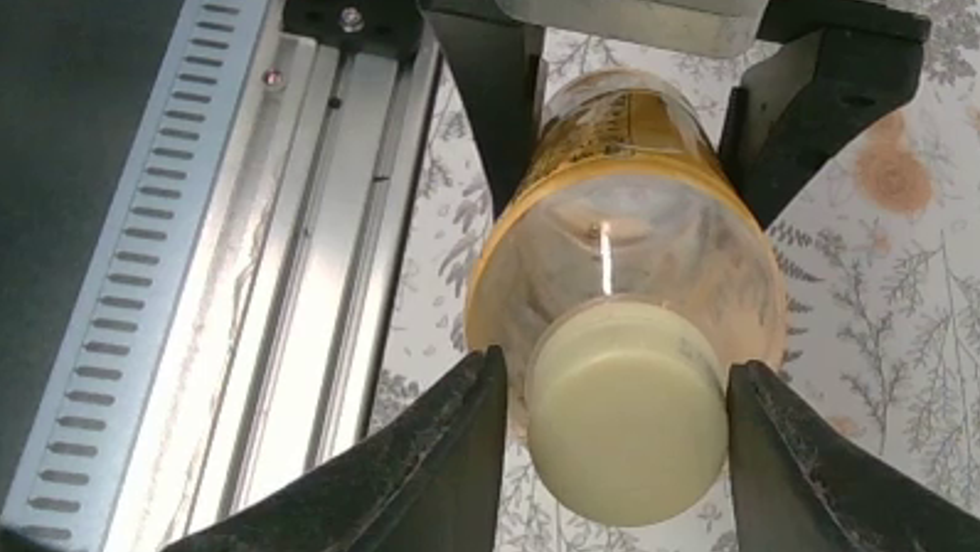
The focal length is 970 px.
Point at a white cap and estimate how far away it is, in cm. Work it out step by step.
Location: (629, 430)
Endpoints: (627, 301), (627, 526)
Size in the image = 526 − 301 = 225 px
Physical size ≈ 3.3 cm
Depth = focal length × physical size ÷ size in the image = 970 × 3.3 ÷ 225 = 14.2 cm
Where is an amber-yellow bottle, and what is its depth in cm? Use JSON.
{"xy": [629, 282], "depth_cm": 16.1}
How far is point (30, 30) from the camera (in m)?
0.470
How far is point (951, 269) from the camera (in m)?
0.523
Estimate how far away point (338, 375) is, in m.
0.430
